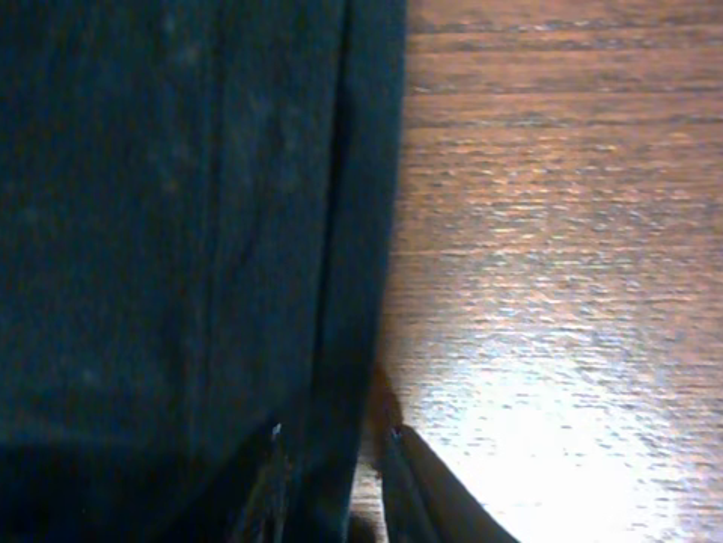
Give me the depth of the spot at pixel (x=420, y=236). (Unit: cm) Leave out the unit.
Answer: 9.0
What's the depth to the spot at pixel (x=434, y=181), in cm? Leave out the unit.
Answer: 8.8
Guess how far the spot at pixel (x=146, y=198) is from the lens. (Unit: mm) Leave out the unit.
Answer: 88
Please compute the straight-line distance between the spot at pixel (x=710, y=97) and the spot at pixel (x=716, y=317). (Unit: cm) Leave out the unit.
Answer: 3.9
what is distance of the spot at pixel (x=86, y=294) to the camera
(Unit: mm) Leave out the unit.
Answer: 92
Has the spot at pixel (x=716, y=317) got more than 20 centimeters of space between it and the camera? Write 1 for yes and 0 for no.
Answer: 0
